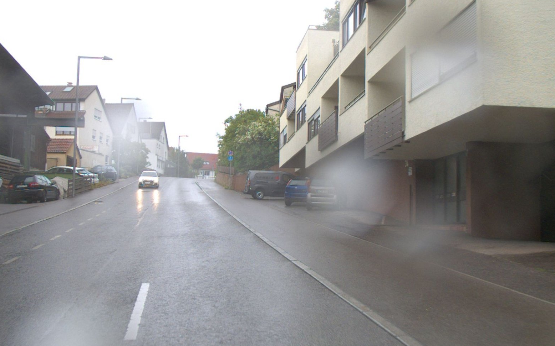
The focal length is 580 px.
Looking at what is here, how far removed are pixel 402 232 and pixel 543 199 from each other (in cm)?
400

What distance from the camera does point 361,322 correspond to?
6406mm

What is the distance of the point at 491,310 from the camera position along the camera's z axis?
685 cm

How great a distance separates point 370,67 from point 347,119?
3.48m

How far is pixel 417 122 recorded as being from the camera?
15689mm

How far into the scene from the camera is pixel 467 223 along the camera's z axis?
1629 cm

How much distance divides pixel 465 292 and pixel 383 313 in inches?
71.2

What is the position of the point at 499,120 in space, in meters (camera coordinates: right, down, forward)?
(5.10, -1.14, 13.36)

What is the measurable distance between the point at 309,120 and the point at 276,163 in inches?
697

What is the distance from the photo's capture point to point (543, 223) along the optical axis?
16.4 meters

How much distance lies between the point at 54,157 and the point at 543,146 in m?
45.1

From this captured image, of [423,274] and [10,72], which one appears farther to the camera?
[10,72]

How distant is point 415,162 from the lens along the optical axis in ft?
68.3

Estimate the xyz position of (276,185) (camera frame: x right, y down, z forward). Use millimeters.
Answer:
(-74, 797, 37664)

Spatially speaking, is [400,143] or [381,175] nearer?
[400,143]

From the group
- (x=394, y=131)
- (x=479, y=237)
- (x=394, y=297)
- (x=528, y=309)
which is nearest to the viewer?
(x=528, y=309)

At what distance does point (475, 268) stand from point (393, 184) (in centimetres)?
1320

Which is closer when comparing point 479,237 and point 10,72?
point 479,237

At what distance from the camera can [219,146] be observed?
5721 centimetres

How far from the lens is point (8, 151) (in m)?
42.6

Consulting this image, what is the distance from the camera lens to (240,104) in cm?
6116

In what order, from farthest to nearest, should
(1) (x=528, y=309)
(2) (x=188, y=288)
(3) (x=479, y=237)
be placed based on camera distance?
(3) (x=479, y=237) > (2) (x=188, y=288) > (1) (x=528, y=309)

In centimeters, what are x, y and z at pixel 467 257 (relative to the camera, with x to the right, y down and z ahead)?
(380, 161, 1161)
